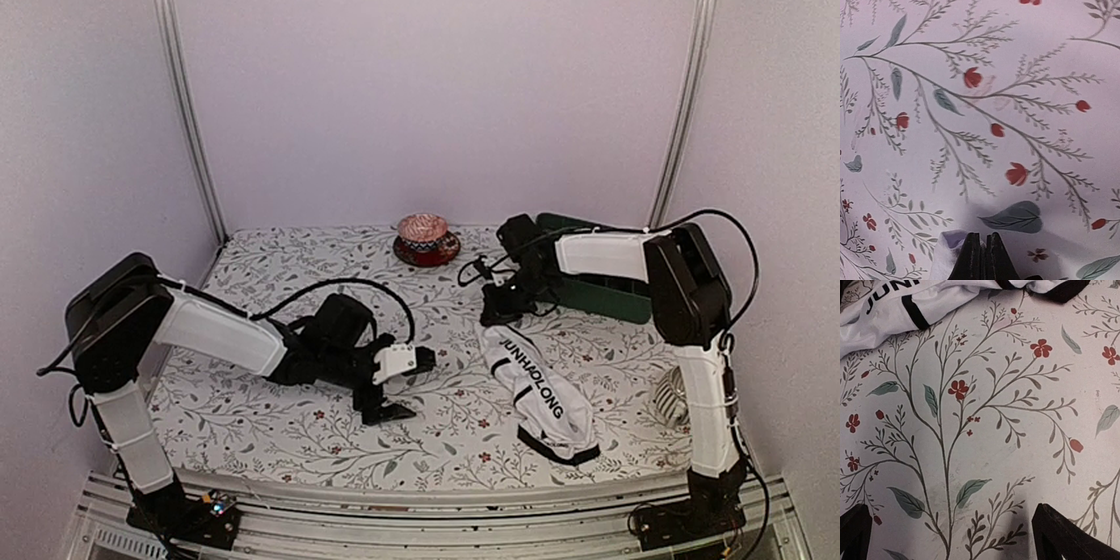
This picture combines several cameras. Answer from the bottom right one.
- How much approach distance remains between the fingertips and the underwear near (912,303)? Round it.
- 0.12m
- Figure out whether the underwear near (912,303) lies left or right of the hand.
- Left
